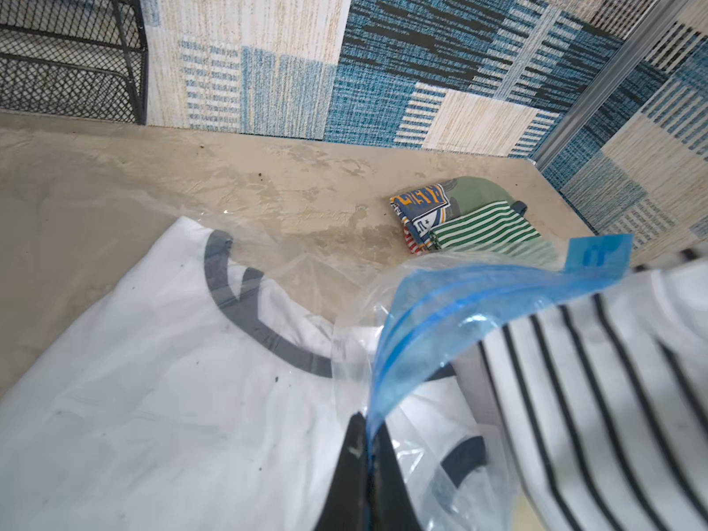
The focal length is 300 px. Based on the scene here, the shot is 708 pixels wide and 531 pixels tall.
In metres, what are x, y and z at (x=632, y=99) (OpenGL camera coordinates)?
(0.542, 0.301, -0.541)

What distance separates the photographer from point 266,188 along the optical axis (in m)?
0.384

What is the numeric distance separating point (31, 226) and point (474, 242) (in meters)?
0.462

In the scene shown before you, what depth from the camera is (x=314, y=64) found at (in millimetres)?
405

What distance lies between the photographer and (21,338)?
223 mm

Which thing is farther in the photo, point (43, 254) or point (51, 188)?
point (51, 188)

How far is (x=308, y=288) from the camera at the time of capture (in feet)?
1.028

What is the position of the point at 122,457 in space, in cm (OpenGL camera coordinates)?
(-14.4, -11.3, -19.5)

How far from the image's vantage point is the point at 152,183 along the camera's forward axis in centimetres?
33.6

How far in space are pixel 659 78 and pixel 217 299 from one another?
2.612 feet

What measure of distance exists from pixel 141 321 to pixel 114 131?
25.4 centimetres

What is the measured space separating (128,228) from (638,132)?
83.2cm

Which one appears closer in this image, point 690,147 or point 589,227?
point 690,147

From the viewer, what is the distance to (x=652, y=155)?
20.64 inches

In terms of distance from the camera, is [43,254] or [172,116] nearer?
[43,254]

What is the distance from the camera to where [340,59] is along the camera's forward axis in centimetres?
41.1

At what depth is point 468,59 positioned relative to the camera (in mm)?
473
